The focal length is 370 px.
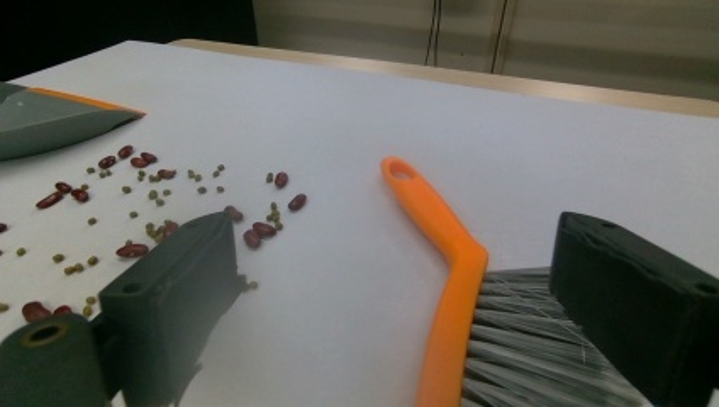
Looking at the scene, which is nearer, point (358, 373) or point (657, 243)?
point (358, 373)

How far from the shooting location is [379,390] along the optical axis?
0.500ft

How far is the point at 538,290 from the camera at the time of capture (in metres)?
0.184

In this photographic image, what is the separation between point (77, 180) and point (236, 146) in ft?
0.399

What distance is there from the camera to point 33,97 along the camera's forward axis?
0.396 m

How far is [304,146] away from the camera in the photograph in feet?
1.015

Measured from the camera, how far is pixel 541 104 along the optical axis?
0.354m

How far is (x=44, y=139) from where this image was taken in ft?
1.008

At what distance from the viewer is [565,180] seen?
0.261m

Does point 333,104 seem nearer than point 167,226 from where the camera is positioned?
No

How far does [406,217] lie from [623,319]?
16.6cm

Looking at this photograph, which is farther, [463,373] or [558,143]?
[558,143]

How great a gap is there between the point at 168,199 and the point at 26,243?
85mm

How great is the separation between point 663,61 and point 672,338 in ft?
4.936

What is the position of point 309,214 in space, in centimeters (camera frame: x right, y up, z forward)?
(-3.2, -0.8, 24.1)

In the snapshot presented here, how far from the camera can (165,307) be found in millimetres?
63

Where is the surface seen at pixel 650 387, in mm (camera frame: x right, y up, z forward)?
(53, -34, 67)

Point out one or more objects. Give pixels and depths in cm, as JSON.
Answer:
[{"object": "brush", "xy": [450, 280], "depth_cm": 18.8}]
